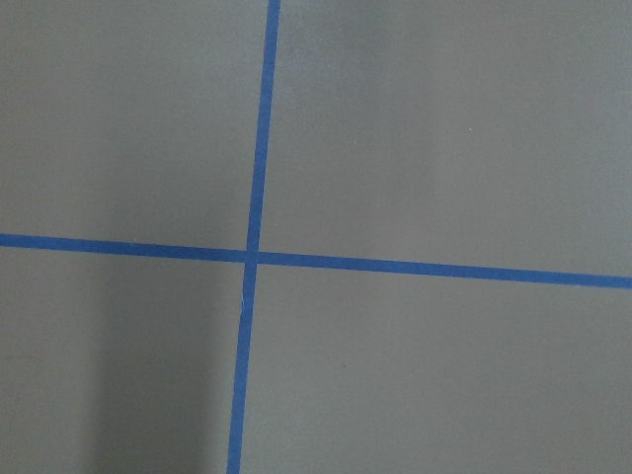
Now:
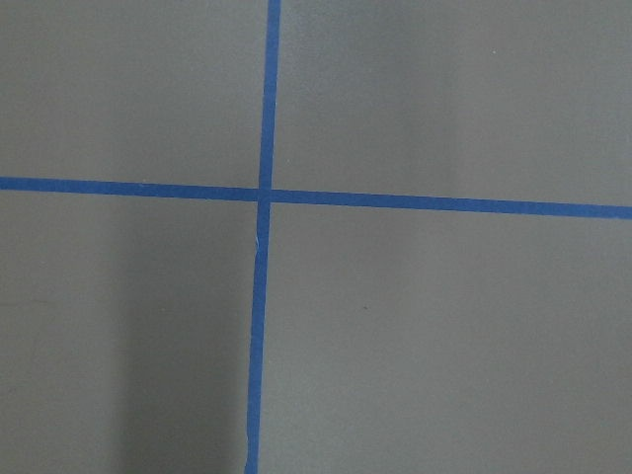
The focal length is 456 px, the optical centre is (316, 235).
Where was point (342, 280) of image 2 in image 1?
[322, 340]
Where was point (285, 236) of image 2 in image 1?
[270, 296]
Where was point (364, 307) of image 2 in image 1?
[343, 366]
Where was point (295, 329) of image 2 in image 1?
[276, 386]
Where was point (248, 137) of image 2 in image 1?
[238, 201]
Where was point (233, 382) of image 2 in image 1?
[215, 437]
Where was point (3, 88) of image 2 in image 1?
out of view
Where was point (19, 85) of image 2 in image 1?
out of view
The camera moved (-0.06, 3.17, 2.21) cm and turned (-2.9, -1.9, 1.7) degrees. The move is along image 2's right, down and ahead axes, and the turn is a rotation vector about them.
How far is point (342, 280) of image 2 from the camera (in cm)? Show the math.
Same point in image 1: (322, 340)
Lens distortion: small
Corrected for the turn = (322, 340) rotated by (2.9, 1.9, -1.7) degrees = (340, 316)
Shift in y = 316 - 280 = 36 px
Pixels from centre = 316 - 235 = 81 px
Depth = (focal length * move down - pixels from centre * move ahead) / shift = (456 * 3.17 - 81 * 2.21) / 36 = (1445.52 - 179.01) / 36 = 1266.51 / 36 = 35.2 cm
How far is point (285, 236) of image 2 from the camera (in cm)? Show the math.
Same point in image 1: (270, 296)
Lens distortion: small
Corrected for the turn = (270, 296) rotated by (2.9, 1.9, -1.7) degrees = (287, 274)
Shift in y = 274 - 236 = 38 px
Pixels from centre = 274 - 235 = 39 px
Depth = (focal length * move down - pixels from centre * move ahead) / shift = (456 * 3.17 - 39 * 2.21) / 38 = (1445.52 - 86.19) / 38 = 1359.33 / 38 = 35.8 cm
